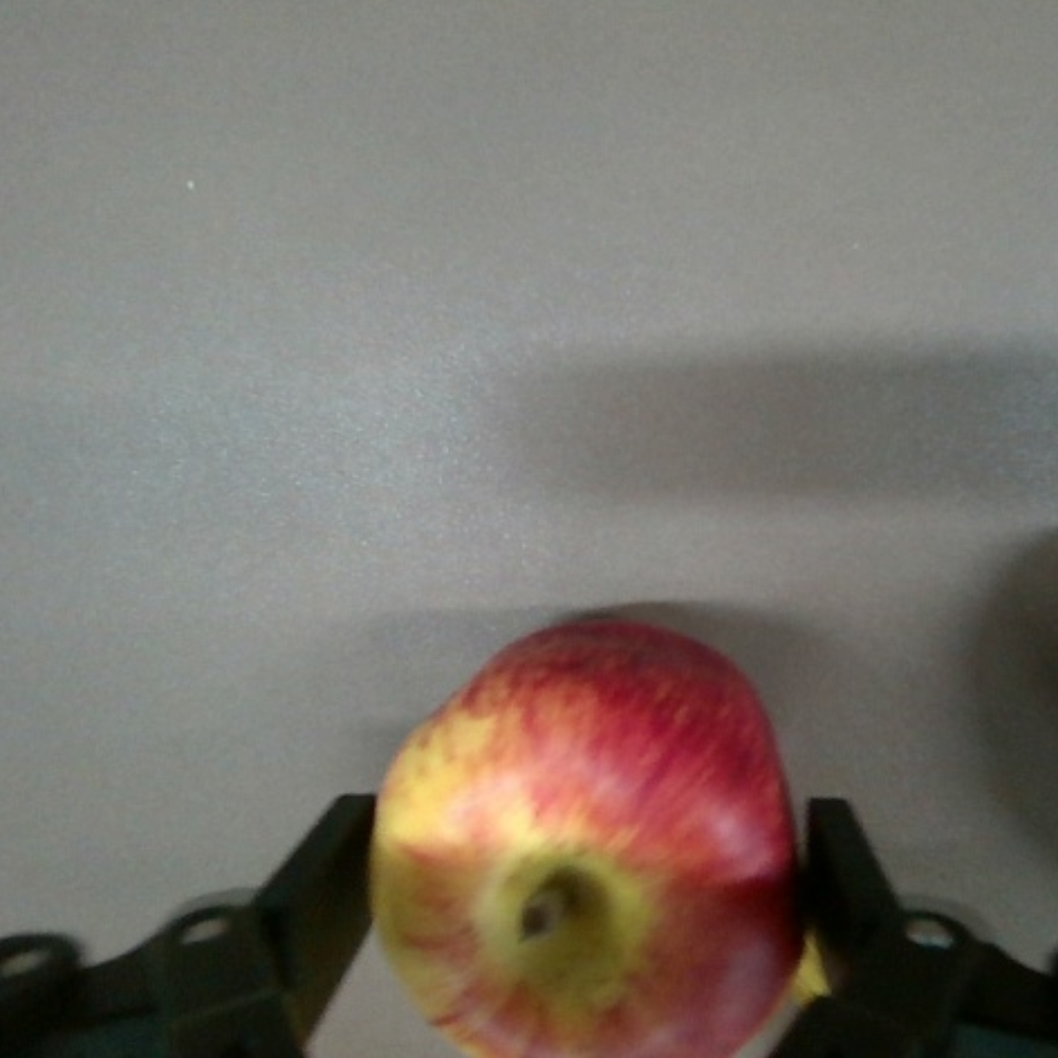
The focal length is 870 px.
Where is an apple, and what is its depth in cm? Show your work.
Pixel: (586, 850)
Edge pixels: (373, 838), (794, 838)
Size in the image = 794 − 373 = 421 px
Actual size ≈ 6.2 cm
Distance from the camera = focal length × actual size ÷ size in the image = 870 × 6.2 ÷ 421 = 12.8 cm
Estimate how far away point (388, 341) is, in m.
0.181
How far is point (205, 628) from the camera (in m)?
0.189
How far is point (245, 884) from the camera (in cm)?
19.4
